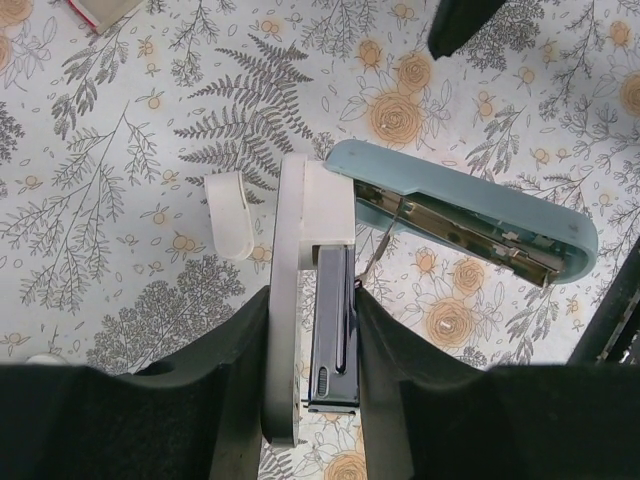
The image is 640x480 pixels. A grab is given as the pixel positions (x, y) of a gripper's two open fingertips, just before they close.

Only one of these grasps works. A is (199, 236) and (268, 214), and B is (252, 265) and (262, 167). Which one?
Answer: A

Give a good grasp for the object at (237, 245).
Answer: [[202, 222], [263, 211]]

